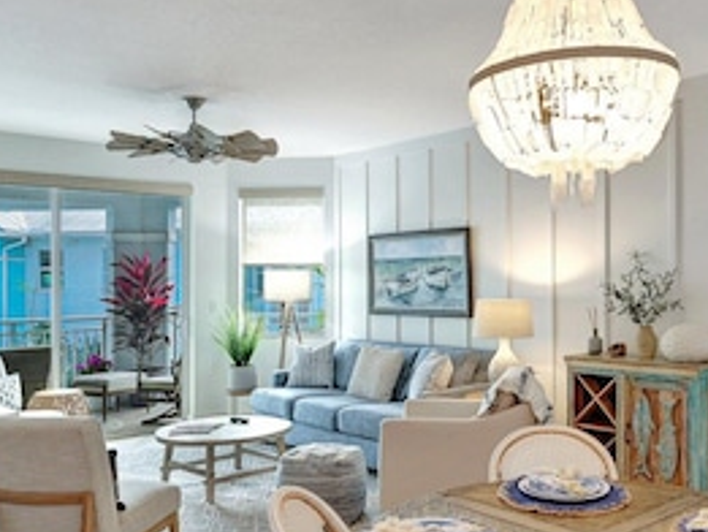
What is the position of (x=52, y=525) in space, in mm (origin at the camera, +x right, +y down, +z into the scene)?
(-1151, 1021, 3093)

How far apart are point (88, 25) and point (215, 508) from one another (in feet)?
9.02

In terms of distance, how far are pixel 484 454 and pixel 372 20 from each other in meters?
2.13

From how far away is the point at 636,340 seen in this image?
4.55 m

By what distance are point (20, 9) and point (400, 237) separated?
367cm

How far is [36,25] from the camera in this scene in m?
3.87

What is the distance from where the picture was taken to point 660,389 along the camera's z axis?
13.7 feet

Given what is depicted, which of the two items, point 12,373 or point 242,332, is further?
point 242,332

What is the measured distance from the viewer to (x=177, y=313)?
293 inches

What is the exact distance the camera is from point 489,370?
549 cm

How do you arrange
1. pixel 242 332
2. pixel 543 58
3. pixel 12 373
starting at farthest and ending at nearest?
pixel 242 332 > pixel 12 373 > pixel 543 58

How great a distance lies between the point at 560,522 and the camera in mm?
1958

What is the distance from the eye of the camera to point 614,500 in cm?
205

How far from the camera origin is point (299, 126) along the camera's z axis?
6163 millimetres

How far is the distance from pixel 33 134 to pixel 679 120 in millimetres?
5086

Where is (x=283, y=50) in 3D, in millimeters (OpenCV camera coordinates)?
(-345, -1149, 4185)

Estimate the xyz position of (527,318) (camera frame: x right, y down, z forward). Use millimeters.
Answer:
(1250, 378, 5203)

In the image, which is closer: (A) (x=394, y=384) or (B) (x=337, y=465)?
(B) (x=337, y=465)

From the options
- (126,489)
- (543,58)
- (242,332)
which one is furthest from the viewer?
(242,332)

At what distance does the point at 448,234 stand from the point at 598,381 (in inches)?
80.4

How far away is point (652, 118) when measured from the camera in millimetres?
1758

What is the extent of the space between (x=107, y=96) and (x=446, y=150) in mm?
2600

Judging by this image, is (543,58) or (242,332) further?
(242,332)
